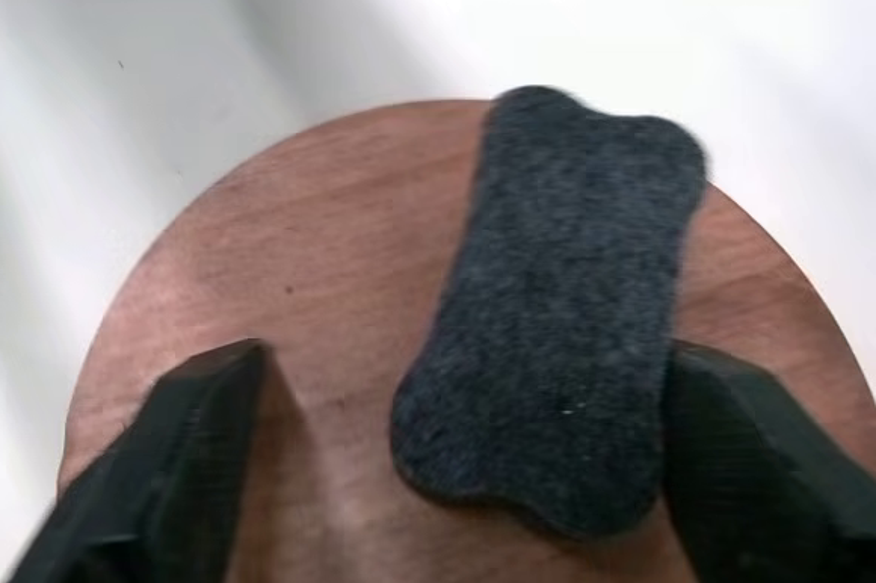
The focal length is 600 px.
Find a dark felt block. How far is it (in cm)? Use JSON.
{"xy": [524, 407], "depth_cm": 9.0}
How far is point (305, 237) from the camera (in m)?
0.122
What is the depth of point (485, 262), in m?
0.098
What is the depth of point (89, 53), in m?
0.152
